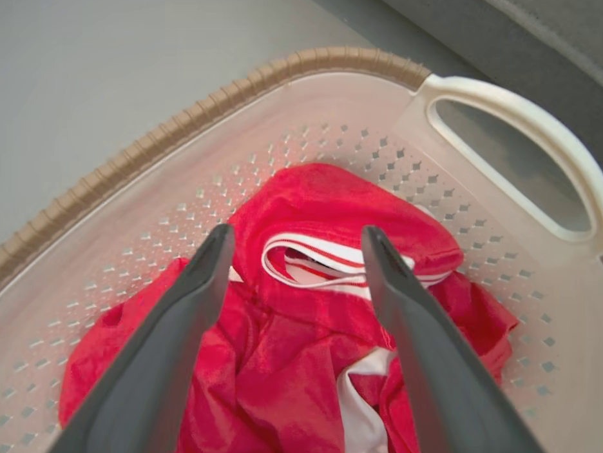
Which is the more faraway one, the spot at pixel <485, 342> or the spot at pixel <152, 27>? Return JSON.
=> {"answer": "spot at pixel <152, 27>"}
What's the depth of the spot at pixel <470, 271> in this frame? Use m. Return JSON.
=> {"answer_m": 0.227}
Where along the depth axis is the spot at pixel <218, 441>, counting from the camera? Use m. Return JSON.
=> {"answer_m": 0.188}
